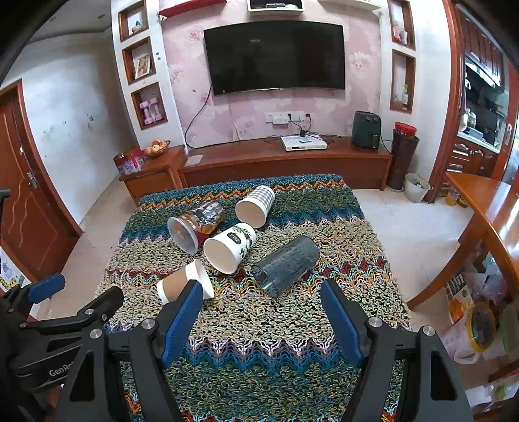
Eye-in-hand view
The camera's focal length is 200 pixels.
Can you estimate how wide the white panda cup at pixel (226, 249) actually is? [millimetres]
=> Approx. 60 mm
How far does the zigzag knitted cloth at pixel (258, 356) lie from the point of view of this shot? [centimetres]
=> Approx. 25.4 cm
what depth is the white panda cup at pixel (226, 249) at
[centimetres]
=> Approx. 32.1 cm
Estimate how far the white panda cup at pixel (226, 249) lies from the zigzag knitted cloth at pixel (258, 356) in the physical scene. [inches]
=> Approx. 7.0 in
